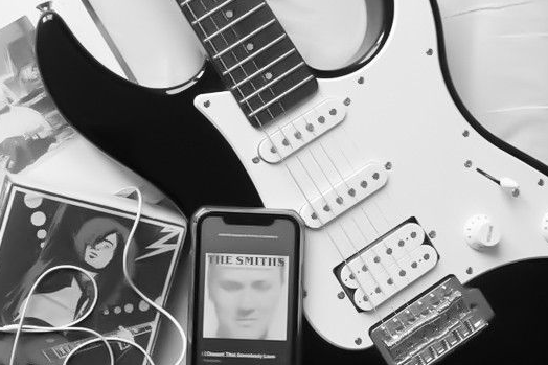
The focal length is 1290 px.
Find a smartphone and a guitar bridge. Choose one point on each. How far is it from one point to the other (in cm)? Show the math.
Smartphone: at (245, 319), depth ≈ 89.2 cm
Guitar bridge: at (430, 327), depth ≈ 89.9 cm
Difference in the image plane ≈ 13.0 cm
Depth difference = 89.9 - 89.2 = 0.7 cm
Total distance = √(difference in the image plane² + depth difference²) = √(13.0² + 0.7²) = 13.0 cm
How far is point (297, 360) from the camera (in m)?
0.89
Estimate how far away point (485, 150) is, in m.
0.91
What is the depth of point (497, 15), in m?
0.97
